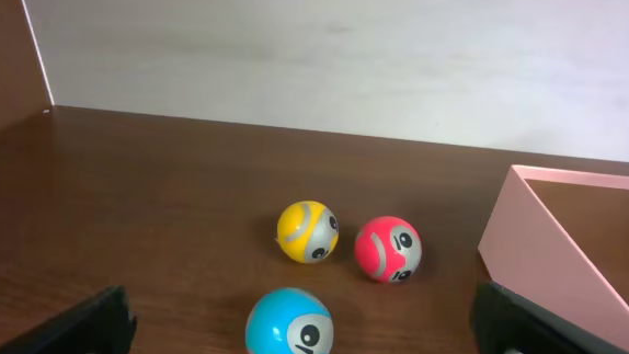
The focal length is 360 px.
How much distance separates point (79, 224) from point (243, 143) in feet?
0.887

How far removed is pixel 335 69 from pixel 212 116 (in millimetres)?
246

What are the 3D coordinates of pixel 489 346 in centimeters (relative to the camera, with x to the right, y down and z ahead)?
(4.3, 4.2, 8.8)

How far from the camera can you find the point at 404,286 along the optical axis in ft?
1.089

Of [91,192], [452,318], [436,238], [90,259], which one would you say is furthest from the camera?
[91,192]

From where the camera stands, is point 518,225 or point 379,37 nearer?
point 518,225

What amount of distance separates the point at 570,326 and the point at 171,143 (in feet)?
1.905

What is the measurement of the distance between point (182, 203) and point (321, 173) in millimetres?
193

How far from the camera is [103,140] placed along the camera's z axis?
0.564 m

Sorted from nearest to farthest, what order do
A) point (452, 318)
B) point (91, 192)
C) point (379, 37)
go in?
point (452, 318) < point (91, 192) < point (379, 37)

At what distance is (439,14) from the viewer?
54.1cm

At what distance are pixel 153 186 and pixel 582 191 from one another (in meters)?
0.470

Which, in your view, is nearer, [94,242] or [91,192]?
[94,242]

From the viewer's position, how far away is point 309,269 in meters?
0.345

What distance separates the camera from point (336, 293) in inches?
12.58

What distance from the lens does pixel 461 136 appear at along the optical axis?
0.626 meters

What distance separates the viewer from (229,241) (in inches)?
14.62

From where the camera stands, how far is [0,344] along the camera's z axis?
257 millimetres

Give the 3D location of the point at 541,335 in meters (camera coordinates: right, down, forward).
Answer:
(0.044, 0.031, 0.069)

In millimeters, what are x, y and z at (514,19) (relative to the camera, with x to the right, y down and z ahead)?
(298, -235, 532)

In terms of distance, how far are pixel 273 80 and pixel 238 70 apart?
6.3 cm

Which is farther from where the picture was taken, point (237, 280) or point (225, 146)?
point (225, 146)

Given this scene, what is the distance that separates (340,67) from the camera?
595 mm
